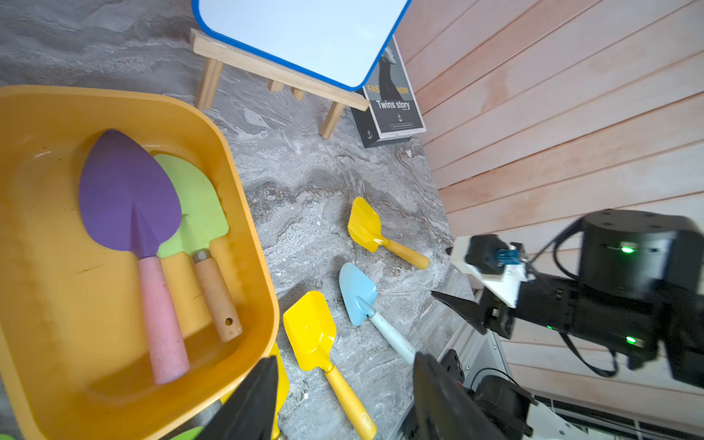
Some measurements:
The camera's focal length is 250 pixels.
farther from camera (the green shovel at (201, 213) vs the purple shovel at (129, 194))	the green shovel
farther from camera (the surface at (187, 262) vs the surface at (185, 351))	the surface at (187, 262)
farther from camera (the surface at (100, 189) vs the surface at (222, 240))	the surface at (222, 240)
farther from camera (the surface at (601, 204) vs the surface at (69, 307))	the surface at (601, 204)
farther from camera (the surface at (531, 158) vs the yellow-orange storage box at (243, 213))	the surface at (531, 158)
